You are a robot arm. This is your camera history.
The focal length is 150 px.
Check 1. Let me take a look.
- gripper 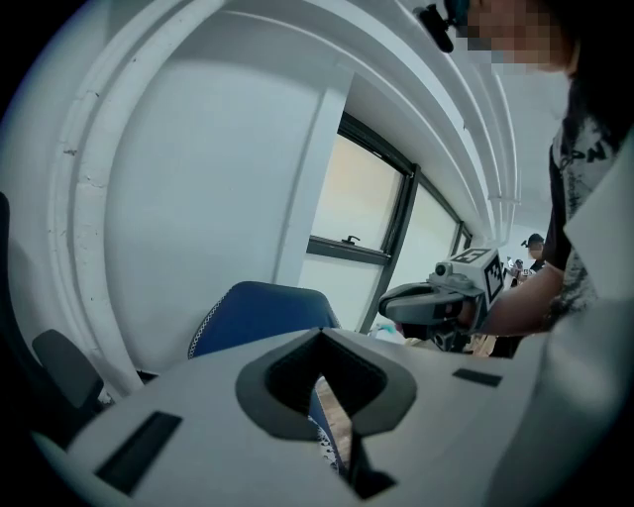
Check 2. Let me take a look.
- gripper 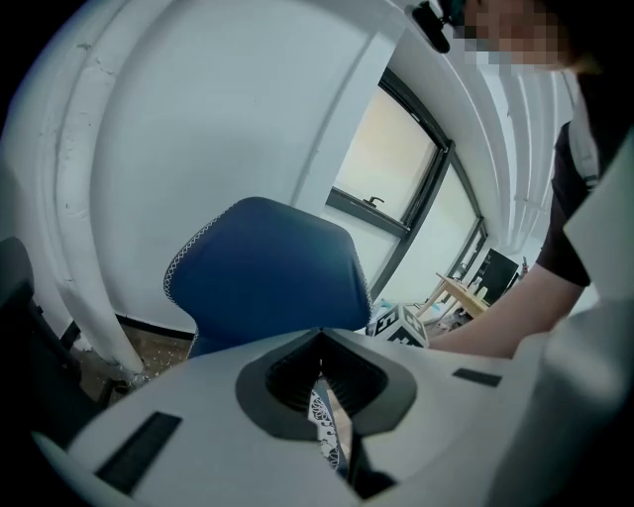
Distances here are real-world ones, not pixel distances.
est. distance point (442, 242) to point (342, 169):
58.8in
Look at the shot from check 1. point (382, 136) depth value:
34.6in
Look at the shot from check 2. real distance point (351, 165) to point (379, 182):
9.8in
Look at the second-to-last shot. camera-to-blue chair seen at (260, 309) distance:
14.9in
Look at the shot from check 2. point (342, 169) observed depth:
31.3in
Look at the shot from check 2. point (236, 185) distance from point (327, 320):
18.0in
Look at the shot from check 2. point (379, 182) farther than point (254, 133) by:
22.4in
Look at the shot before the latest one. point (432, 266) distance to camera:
67.7in
